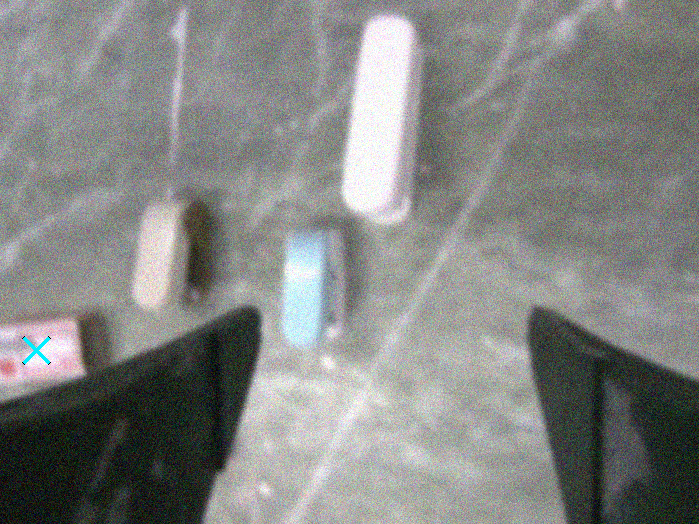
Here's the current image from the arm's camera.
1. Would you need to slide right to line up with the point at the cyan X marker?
no
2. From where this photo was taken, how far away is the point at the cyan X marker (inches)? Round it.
12 inches from the camera.
